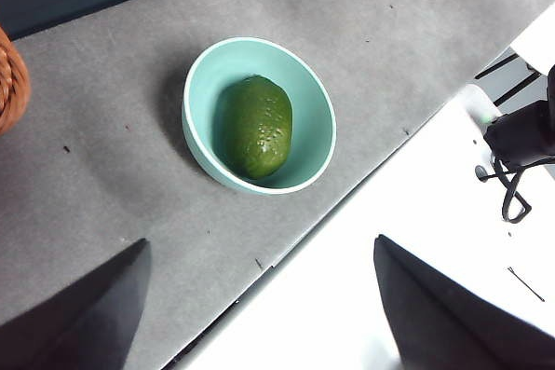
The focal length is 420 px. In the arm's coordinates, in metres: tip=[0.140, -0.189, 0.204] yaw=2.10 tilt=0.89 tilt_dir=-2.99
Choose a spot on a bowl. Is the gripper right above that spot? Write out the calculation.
Bowl: at (321, 109)
Where the gripper would land: (149, 307)
Error right in the picture ≈ 0.107 m
Error up in the picture ≈ 0.144 m
Picture right, in the arm's axes = (cos(yaw), sin(yaw)) = (cos(2.10), sin(2.10)) = (-0.505, 0.863)
Picture up, in the arm's axes = (-sin(yaw), cos(yaw)) = (-0.863, -0.505)
Move = error right · picture right + error up · picture up = 0.107 · (-0.505, 0.863) + 0.144 · (-0.863, -0.505) = (-0.178, 0.020) m
Target = tip + move = (0.140, -0.189) + (-0.178, 0.020) = (-0.038, -0.169) m
Distance to move = √((-0.178)² + 0.020²) = 0.179 m
Lined up (within 0.02 m)? 0.179 ≥ 0.02, so no
